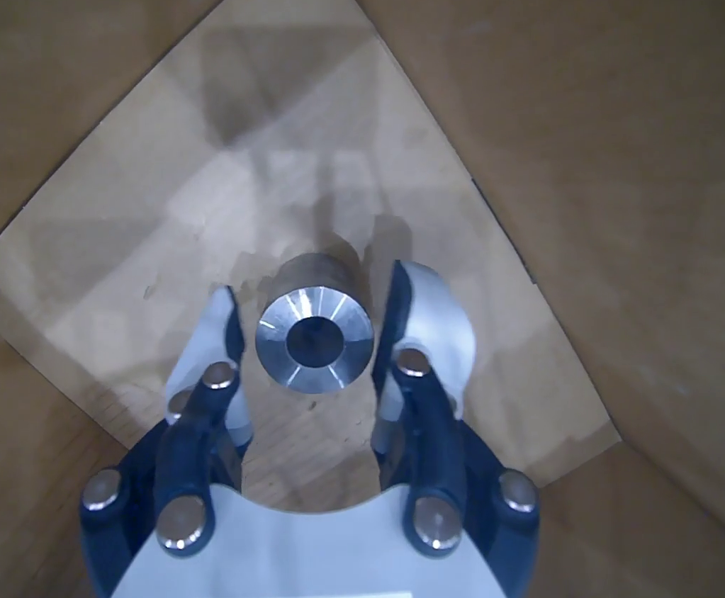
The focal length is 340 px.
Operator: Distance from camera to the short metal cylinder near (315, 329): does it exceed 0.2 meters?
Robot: no
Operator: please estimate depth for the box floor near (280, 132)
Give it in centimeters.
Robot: about 13.3 centimeters
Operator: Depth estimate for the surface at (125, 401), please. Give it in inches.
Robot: about 6.5 inches
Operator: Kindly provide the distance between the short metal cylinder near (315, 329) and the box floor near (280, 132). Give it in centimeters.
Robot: about 8.2 centimeters
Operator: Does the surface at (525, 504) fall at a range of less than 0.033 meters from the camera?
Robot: no
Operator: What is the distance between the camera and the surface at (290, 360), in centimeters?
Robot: about 11.2 centimeters
